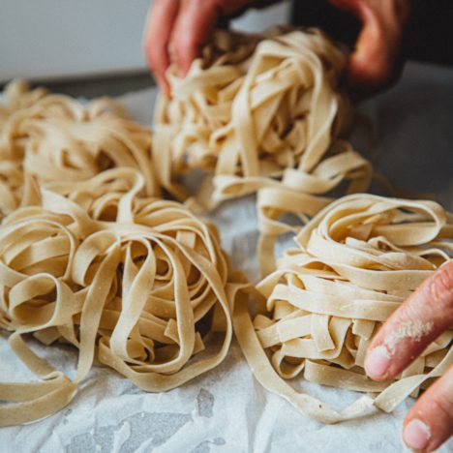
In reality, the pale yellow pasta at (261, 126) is 9.5 centimeters wide.
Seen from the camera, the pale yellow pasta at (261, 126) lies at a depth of 38.1 centimeters.
